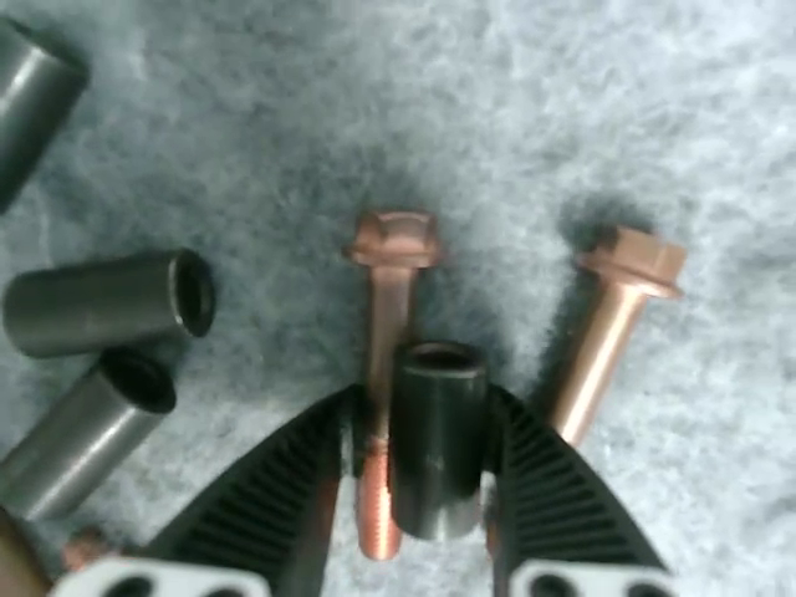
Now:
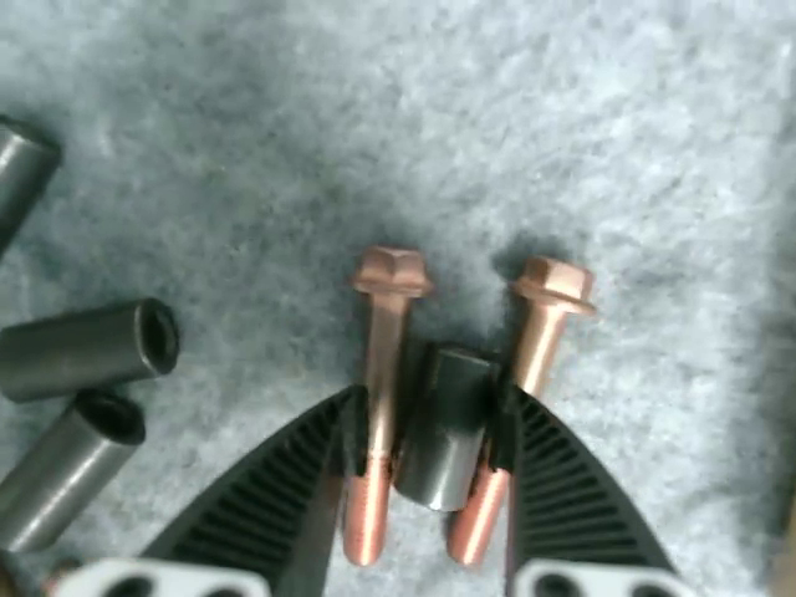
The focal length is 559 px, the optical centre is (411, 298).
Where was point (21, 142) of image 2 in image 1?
[42, 57]
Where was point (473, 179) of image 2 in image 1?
[565, 131]
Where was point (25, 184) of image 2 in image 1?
[46, 108]
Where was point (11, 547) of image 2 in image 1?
[29, 516]
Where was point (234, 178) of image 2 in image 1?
[286, 114]
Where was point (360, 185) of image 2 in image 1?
[431, 131]
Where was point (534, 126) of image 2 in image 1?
[642, 71]
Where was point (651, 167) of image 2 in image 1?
[777, 128]
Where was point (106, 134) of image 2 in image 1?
[139, 53]
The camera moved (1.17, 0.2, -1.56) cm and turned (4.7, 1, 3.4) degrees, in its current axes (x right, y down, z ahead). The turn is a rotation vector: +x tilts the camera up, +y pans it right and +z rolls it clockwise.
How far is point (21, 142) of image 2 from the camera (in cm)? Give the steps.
Match in image 1: (42, 57)
Lens distortion: small
Without the rotation = (42, 57) rotated by (-4.7, -1, -3.4) degrees = (27, 129)
Parallax in y = 129 − 142 = -13 px
Pixels from centre = 129 − 298 = -169 px
Depth = (focal length × move down − pixels from centre × move ahead) ÷ parallax = (559 × 0.2 − (-169) × (-1.56)) ÷ (-13) = (111.8 − 263.64) ÷ (-13) = -151.84 ÷ (-13) = 11.7 cm
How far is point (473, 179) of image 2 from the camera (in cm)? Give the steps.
Match in image 1: (565, 131)
Lens distortion: small
Without the rotation = (565, 131) rotated by (-4.7, -1, -3.4) degrees = (543, 172)
Parallax in x = 543 − 473 = 70 px
Pixels from centre = 543 − 411 = 132 px
Depth = (focal length × move right − pixels from centre × move ahead) ÷ parallax = (559 × 1.17 − 132 × (-1.56)) ÷ 70 = (654.03 − (-205.92)) ÷ 70 = 859.95 ÷ 70 = 12.3 cm
